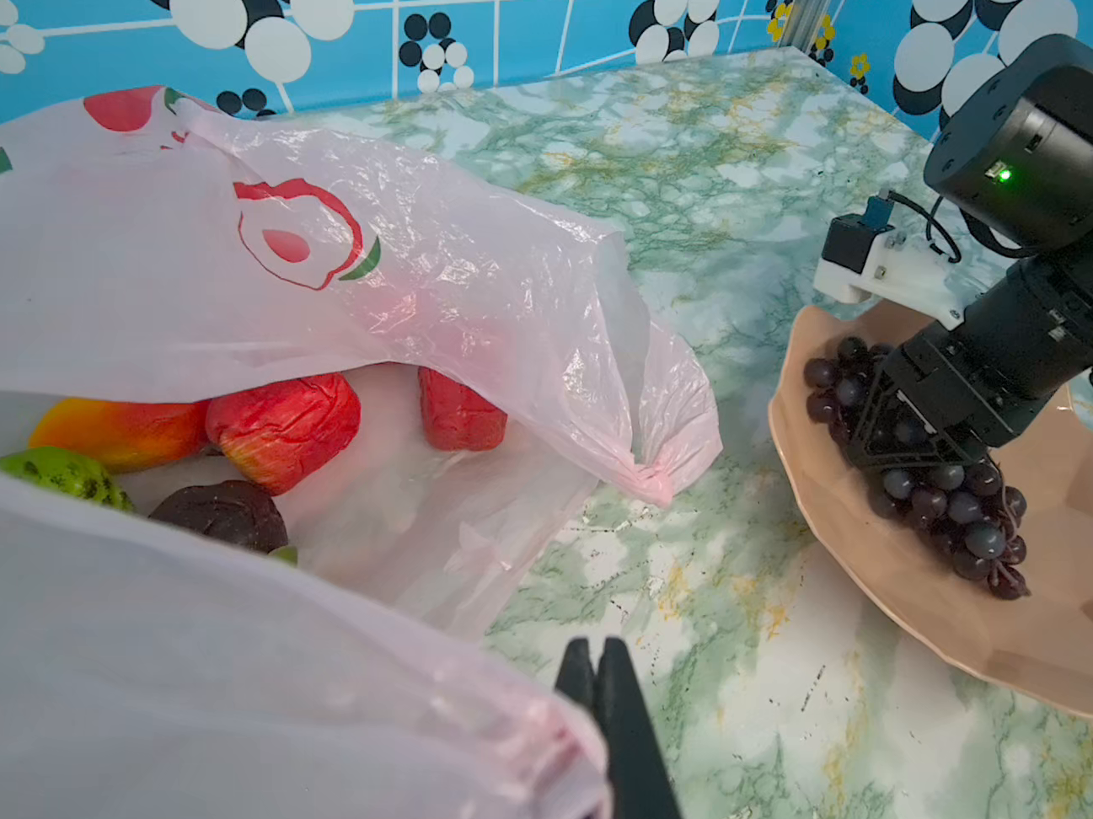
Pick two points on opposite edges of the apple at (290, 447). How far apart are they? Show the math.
Actual size ≈ 5.0 cm
Edge pixels: (274, 384), (299, 482)
Size in pixels = √((299 − 274)² + (482 − 384)²) = 101 px
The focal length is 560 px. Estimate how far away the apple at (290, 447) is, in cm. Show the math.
Distance = focal length × actual size / size in pixels = 560 × 5.0 / 101 = 27.7 cm
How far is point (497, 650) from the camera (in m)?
0.286
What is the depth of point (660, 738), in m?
0.273
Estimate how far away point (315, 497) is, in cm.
31.5
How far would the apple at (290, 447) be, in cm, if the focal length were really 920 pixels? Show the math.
Distance = focal length × actual size / size in pixels = 920 × 5.0 / 101 = 45.5 cm
